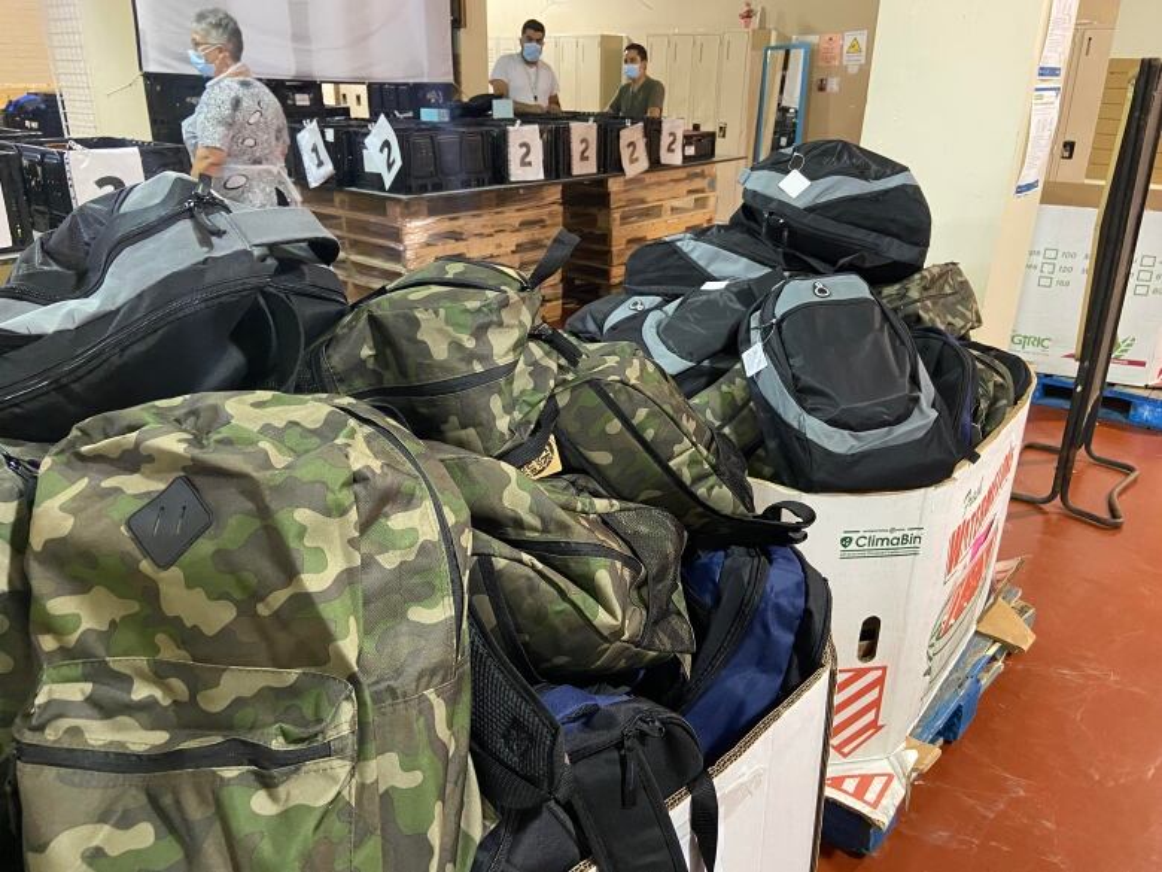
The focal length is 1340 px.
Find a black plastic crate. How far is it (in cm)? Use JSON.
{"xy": [57, 176], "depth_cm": 382.2}
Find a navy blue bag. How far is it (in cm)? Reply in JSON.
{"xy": [750, 638], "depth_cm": 213.5}
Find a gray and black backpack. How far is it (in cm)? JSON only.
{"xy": [846, 391], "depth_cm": 258.7}
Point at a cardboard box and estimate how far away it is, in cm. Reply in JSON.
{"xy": [903, 599], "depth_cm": 274.0}
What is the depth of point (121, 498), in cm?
160.5
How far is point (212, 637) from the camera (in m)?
1.603
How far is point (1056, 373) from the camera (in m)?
5.366
